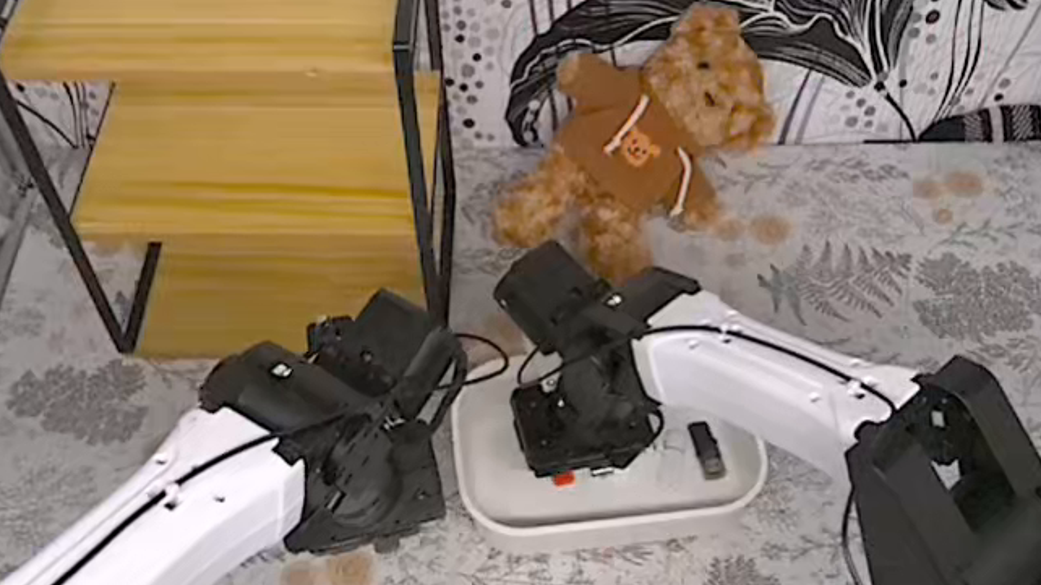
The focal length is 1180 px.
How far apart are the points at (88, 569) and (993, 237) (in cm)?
94.8
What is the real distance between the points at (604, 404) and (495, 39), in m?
0.482
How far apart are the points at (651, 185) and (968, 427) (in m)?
0.570
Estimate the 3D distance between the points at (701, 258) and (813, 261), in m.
0.109
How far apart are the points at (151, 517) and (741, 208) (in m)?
0.795
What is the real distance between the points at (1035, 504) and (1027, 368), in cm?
50.3
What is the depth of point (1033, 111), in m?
1.227
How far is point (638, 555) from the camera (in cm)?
95.2
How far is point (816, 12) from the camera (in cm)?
115.2
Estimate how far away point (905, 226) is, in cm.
117.1
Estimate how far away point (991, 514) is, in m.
0.604
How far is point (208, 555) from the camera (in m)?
0.531
